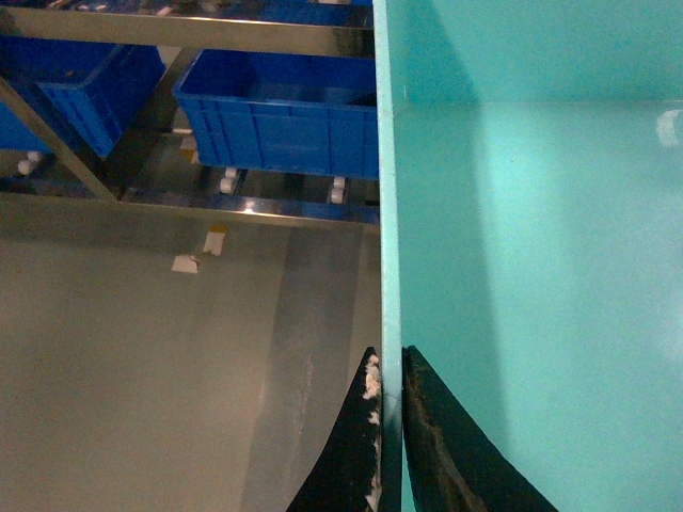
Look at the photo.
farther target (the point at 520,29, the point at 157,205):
The point at 157,205.
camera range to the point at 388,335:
4 in.
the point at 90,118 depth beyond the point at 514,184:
24 in.
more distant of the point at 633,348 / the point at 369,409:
The point at 633,348.
